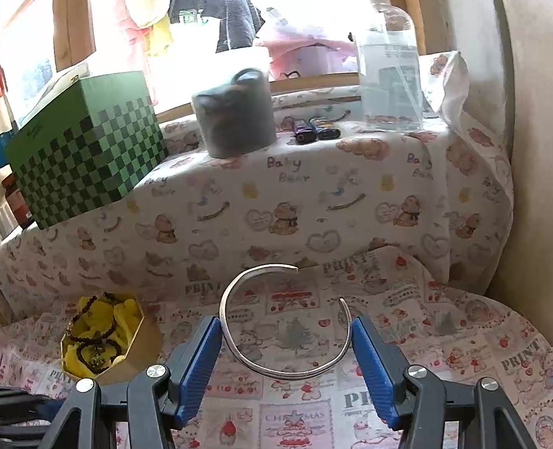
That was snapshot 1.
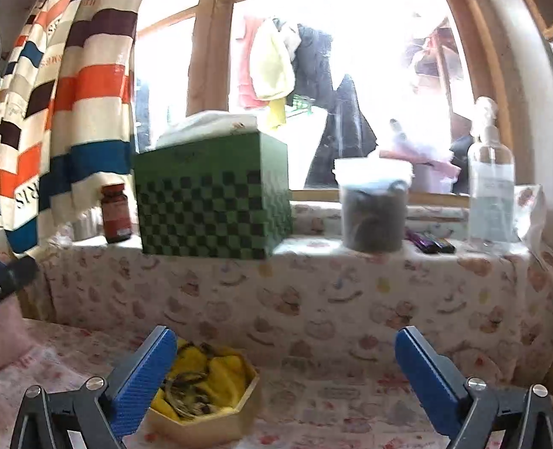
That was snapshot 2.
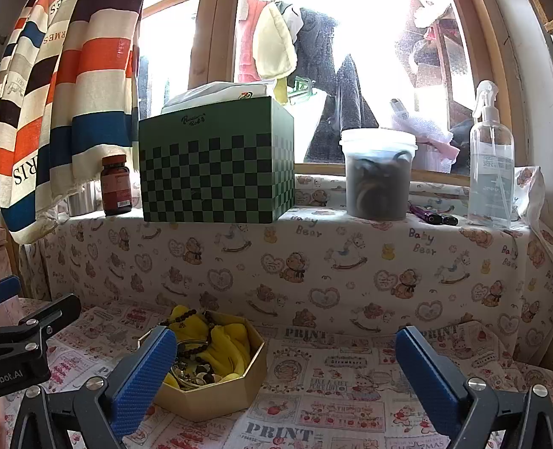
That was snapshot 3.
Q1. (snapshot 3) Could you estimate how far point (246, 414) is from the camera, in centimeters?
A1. 17.5 centimeters.

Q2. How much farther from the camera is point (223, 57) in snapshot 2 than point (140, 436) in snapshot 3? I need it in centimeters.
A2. 31.5 centimeters.

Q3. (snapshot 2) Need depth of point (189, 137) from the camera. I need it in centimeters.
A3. 30.2 centimeters.

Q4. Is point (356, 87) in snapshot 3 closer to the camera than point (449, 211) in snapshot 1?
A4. No.

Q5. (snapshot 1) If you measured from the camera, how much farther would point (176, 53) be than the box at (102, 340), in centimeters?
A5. 33.4 centimeters.

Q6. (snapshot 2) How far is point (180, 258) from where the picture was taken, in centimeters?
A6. 32.4 centimeters.

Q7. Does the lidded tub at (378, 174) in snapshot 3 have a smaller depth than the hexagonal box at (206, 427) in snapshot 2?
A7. No.

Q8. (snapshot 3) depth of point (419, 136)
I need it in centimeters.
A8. 40.9 centimeters.

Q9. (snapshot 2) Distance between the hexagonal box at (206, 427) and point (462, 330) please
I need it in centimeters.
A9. 29.9 centimeters.

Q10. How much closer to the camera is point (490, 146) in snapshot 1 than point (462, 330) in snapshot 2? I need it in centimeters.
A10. 4.1 centimeters.

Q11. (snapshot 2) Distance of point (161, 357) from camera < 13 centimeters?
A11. Yes.

